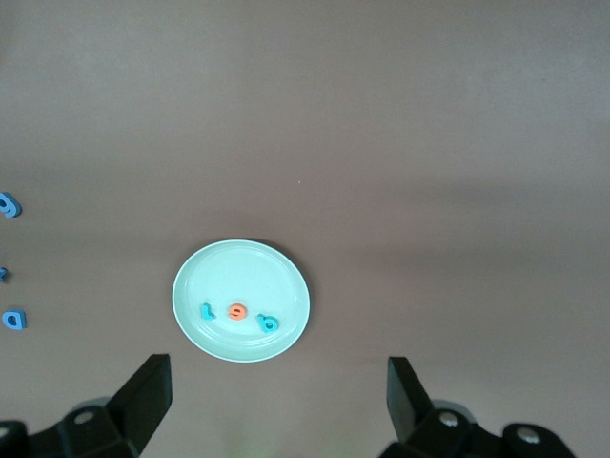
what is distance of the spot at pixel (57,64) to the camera Depth: 460 mm.
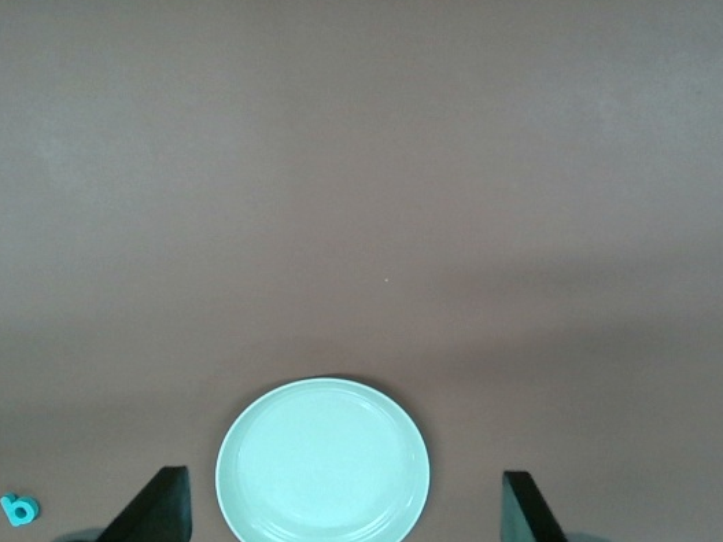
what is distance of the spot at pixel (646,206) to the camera Depth: 482 mm.
